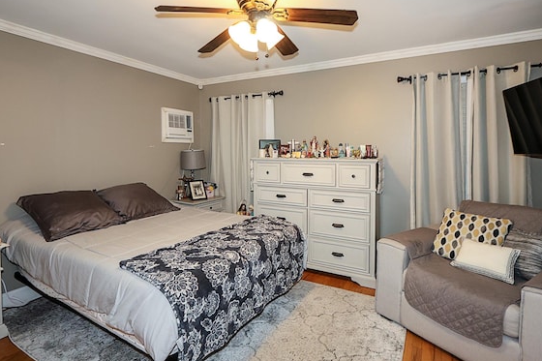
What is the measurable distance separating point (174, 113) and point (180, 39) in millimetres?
1449

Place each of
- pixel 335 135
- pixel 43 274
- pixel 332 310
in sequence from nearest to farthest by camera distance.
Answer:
pixel 43 274
pixel 332 310
pixel 335 135

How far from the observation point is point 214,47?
2.23 metres

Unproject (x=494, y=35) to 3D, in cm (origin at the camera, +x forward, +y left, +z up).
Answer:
(289, -213, 139)

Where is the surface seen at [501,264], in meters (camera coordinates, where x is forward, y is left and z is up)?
(2.12, -1.58, -0.57)

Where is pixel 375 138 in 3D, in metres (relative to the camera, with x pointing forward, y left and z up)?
(3.55, -1.22, 0.49)

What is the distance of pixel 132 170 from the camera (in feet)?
12.0

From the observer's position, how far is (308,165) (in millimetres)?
3436

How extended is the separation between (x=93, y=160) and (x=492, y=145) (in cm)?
410

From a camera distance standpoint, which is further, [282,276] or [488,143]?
[488,143]

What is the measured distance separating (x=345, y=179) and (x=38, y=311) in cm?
312

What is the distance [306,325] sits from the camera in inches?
96.0

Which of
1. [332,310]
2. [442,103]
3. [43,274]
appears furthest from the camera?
[442,103]

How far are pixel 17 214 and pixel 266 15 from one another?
9.10ft

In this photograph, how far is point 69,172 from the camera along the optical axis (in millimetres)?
3000

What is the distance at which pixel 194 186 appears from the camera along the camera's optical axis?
410cm

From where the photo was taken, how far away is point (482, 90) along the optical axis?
9.98 ft

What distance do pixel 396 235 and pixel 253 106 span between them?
2.56m

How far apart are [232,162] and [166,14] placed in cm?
234

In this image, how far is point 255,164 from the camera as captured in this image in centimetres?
381

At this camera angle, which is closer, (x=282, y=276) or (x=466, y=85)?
(x=282, y=276)

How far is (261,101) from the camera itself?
4127 mm

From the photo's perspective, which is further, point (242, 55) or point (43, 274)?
point (242, 55)
